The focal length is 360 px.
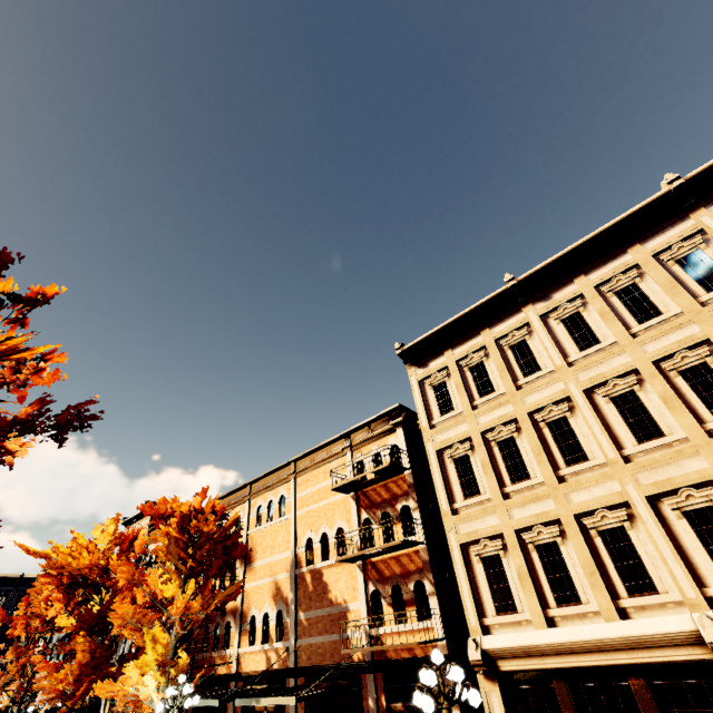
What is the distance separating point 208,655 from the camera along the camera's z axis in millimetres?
17625

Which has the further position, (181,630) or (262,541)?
(262,541)

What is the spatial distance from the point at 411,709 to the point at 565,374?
11.3m

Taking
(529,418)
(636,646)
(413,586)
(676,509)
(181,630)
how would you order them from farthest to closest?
(181,630) > (413,586) > (529,418) > (676,509) > (636,646)

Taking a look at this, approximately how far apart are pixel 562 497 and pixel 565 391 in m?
2.99

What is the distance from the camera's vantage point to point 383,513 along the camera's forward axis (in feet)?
47.3

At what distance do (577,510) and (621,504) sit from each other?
978 millimetres

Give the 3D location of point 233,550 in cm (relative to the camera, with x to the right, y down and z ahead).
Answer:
(-531, 839, 1539)

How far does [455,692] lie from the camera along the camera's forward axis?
22.6ft

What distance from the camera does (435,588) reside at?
38.3 feet

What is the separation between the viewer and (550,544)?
9.45m

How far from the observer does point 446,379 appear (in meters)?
13.8

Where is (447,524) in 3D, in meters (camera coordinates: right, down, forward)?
(2.88, 5.32, 11.31)

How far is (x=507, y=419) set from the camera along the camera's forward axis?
37.4 ft

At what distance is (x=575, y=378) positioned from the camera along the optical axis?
1058 centimetres

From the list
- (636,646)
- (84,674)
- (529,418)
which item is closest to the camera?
(636,646)

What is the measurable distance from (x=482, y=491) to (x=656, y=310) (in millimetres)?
7199

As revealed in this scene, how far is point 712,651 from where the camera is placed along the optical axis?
6.74m

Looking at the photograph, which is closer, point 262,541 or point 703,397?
point 703,397

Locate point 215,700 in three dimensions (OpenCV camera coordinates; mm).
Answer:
(-4880, 11900, 12344)

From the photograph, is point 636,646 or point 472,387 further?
point 472,387

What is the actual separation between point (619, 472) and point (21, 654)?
35985 mm

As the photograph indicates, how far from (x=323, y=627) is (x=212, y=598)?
181 inches
